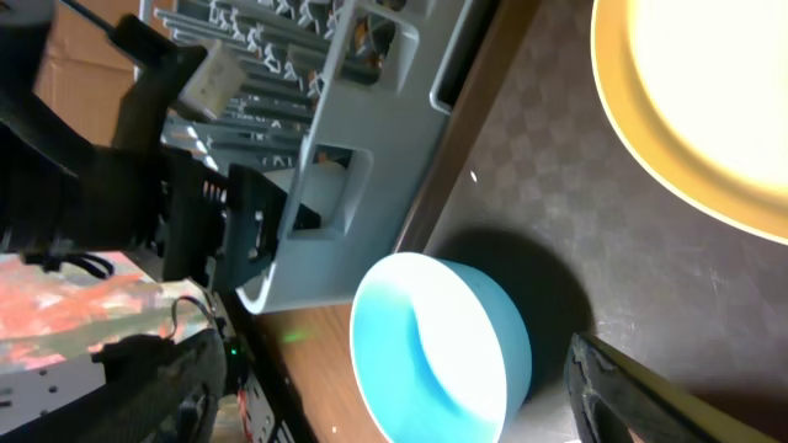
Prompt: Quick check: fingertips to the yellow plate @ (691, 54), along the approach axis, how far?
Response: 108 mm

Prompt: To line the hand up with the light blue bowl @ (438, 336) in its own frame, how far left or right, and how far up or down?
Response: right: 32 mm and down: 112 mm

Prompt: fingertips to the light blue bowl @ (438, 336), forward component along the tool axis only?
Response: 140 mm

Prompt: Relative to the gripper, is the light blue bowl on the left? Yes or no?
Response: no

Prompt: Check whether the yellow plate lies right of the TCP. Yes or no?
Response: yes

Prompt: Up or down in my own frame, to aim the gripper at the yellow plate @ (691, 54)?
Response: up

